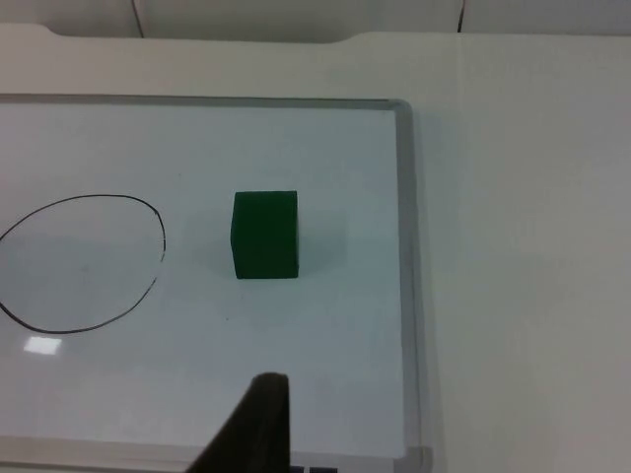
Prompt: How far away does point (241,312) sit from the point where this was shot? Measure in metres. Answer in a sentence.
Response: The distance from the camera to point (241,312) is 0.45 metres.

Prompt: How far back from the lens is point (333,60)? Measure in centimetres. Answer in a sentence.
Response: From the lens, point (333,60) is about 68 centimetres away.

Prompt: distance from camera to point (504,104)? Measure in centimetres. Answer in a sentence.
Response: Along the camera's viewing axis, point (504,104) is 61 centimetres out.

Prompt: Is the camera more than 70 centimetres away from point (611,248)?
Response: no

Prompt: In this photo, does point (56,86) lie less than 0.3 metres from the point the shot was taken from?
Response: no

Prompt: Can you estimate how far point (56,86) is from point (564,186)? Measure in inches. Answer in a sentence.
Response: A straight line from point (564,186) to point (56,86) would be 21 inches long.

